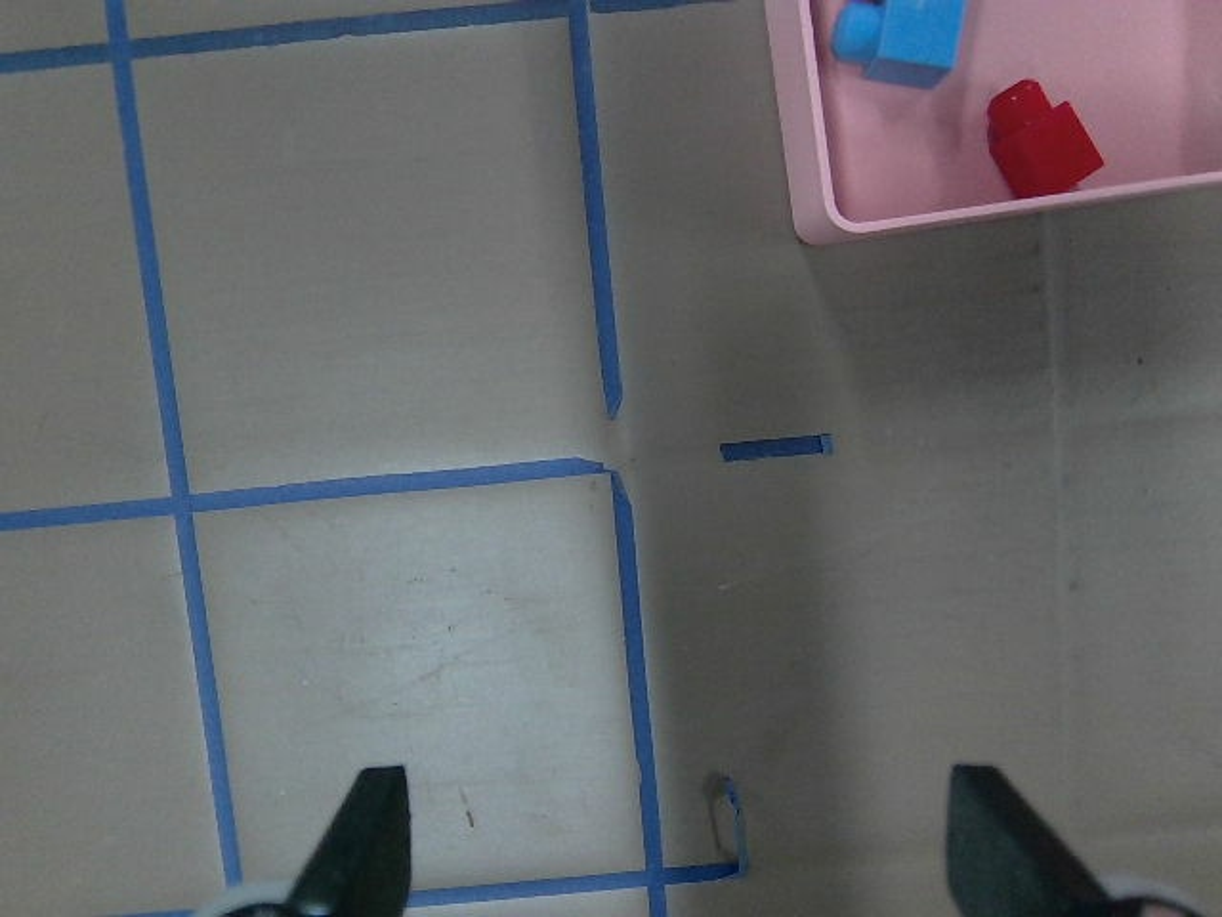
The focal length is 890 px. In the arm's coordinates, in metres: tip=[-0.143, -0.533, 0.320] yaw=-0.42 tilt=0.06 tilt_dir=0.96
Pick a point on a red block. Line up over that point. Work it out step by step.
Red block: at (1041, 148)
Where the gripper would land: (637, 536)
Gap right in the image ≈ 0.201 m
Gap up in the image ≈ 0.194 m
Image right, in the arm's axes = (cos(yaw), sin(yaw)) = (cos(-0.42), sin(-0.42)) = (0.913, -0.408)
Image up, in the arm's axes = (-sin(yaw), cos(yaw)) = (0.408, 0.913)
Move = gap right * image right + gap up * image up = 0.201 * (0.913, -0.408) + 0.194 * (0.408, 0.913) = (0.263, 0.095) m
Target = tip + move = (-0.143, -0.533) + (0.263, 0.095) = (0.120, -0.438) m
Length of the move = sqrt(0.263^2 + 0.095^2) = 0.280 m
Lined up to begin with (within 0.02 m)? 0.280 >= 0.02, so no
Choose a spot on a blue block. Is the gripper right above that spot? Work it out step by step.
Blue block: at (905, 39)
Where the gripper would land: (637, 536)
Gap right in the image ≈ 0.132 m
Gap up in the image ≈ 0.245 m
Image right, in the arm's axes = (cos(yaw), sin(yaw)) = (cos(-0.42), sin(-0.42)) = (0.913, -0.408)
Image up, in the arm's axes = (-sin(yaw), cos(yaw)) = (0.408, 0.913)
Move = gap right * image right + gap up * image up = 0.132 * (0.913, -0.408) + 0.245 * (0.408, 0.913) = (0.220, 0.170) m
Target = tip + move = (-0.143, -0.533) + (0.220, 0.170) = (0.077, -0.363) m
Length of the move = sqrt(0.220^2 + 0.170^2) = 0.278 m
Lined up (within 0.02 m)? 0.278 >= 0.02, so no
